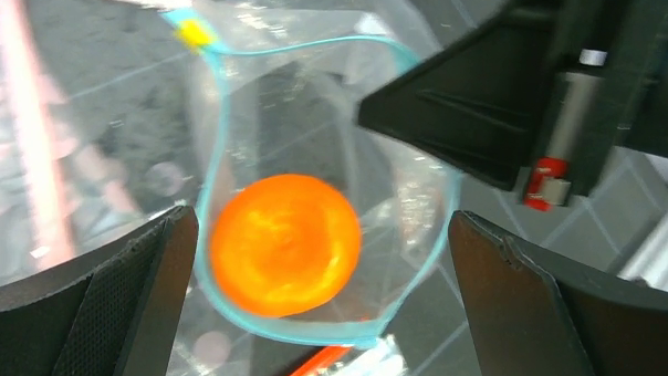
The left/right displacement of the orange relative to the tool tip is 0.8 inches left.
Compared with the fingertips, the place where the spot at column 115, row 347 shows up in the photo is lower.
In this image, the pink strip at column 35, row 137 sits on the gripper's left.
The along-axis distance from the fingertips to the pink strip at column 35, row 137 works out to 4.4 inches.
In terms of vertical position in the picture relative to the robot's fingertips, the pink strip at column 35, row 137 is further up.
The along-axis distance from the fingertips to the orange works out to 1.5 inches.
